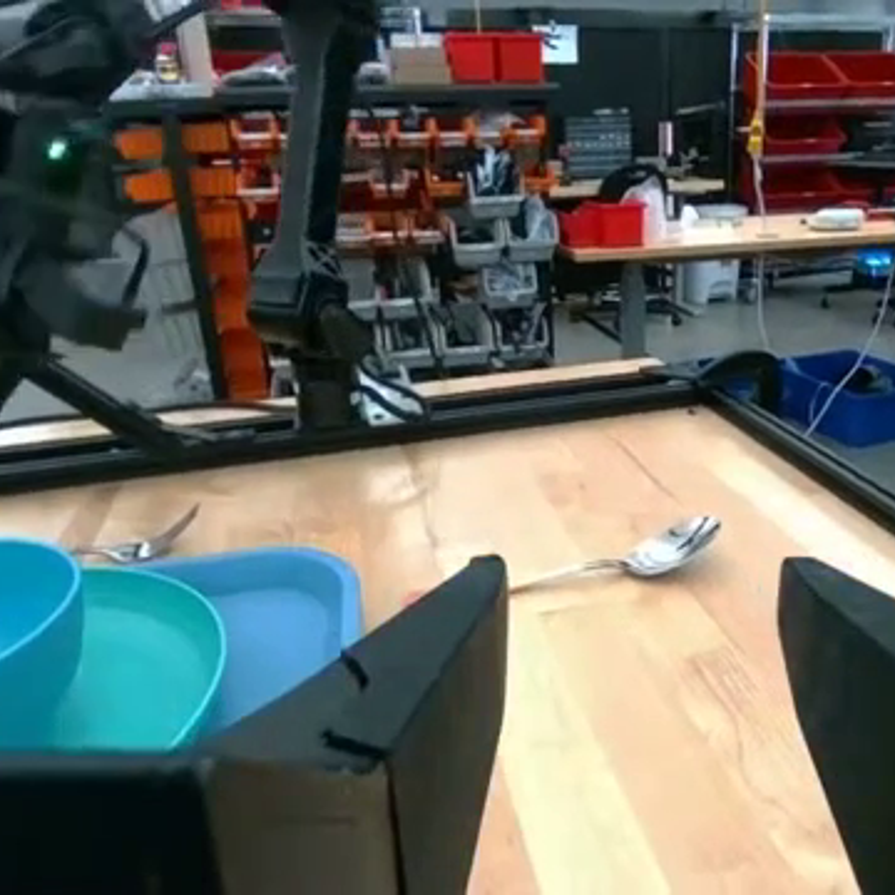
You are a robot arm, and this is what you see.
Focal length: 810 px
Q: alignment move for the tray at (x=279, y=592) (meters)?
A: Left 0.186m, down 0.200m
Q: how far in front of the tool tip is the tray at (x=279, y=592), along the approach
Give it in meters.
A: Around 0.336m
